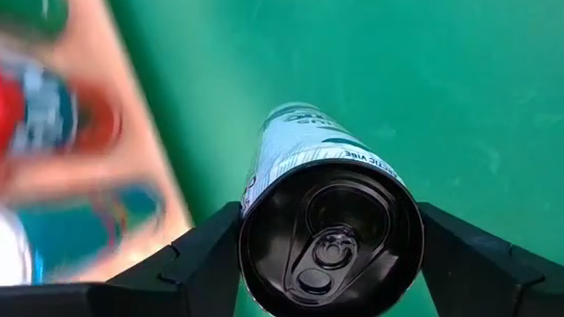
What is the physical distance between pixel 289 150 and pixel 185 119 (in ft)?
0.853

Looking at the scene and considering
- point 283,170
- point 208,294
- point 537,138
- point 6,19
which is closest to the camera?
point 208,294

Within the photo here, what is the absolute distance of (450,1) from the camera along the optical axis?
0.321 meters

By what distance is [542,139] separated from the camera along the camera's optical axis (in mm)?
310

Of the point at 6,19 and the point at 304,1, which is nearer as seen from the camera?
the point at 6,19

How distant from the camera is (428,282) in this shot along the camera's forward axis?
0.094 meters

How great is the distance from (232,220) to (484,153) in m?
0.308

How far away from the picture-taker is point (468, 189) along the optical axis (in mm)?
317

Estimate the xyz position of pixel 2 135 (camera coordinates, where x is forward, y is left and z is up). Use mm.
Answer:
(179, 143, 12)

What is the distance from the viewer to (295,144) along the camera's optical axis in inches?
4.42

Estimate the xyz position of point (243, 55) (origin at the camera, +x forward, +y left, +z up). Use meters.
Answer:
(0.342, 0.038, 0.104)

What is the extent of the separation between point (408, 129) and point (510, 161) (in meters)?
0.103

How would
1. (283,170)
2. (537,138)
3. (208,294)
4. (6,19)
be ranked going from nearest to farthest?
(208,294) → (283,170) → (6,19) → (537,138)

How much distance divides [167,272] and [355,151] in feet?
0.200

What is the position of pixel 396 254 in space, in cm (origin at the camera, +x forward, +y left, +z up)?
(10.1, -3.5, -2.9)

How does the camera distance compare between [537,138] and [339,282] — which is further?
[537,138]

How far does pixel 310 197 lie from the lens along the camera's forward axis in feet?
0.318

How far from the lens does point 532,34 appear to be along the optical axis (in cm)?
31.2

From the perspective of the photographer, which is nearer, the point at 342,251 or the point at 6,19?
the point at 342,251

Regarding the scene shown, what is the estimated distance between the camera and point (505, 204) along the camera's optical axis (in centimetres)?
31.3

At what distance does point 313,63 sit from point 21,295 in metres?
0.322

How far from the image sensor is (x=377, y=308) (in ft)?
0.334

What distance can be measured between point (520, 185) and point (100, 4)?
41.5 cm
